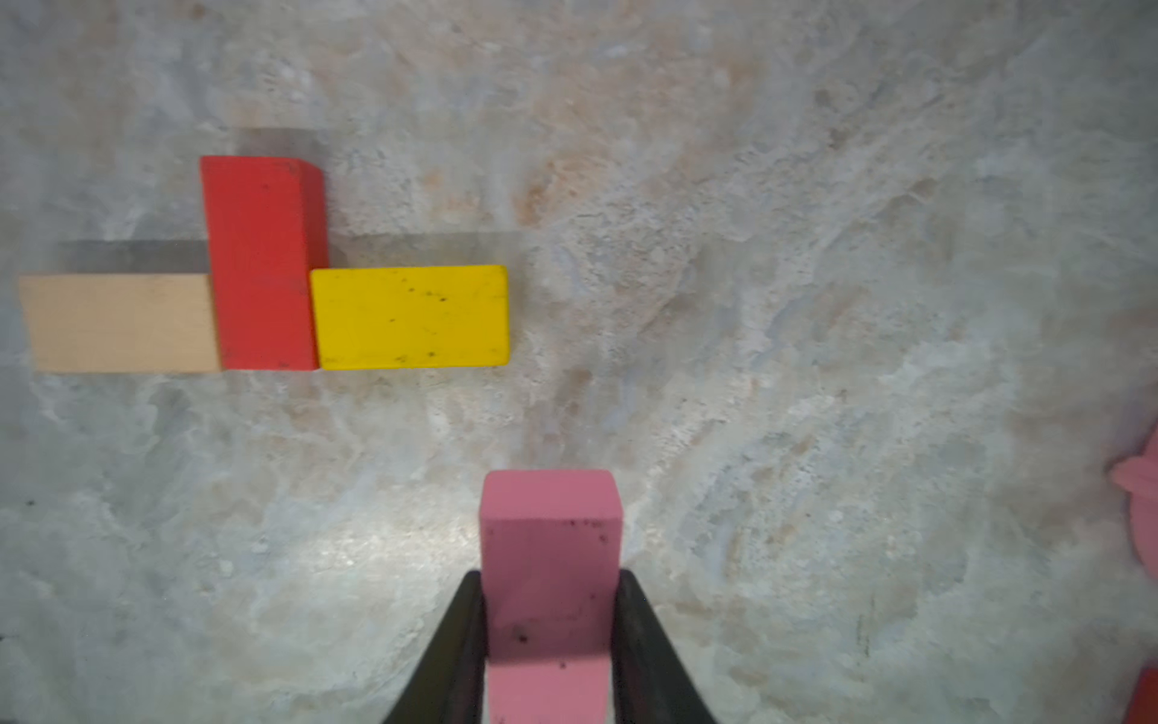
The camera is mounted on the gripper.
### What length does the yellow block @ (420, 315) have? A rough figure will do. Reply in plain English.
Probably 61 millimetres.

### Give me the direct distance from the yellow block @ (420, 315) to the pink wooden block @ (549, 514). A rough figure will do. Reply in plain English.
About 78 millimetres, straight-line.

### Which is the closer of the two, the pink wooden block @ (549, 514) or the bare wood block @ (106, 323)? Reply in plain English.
Closer: the pink wooden block

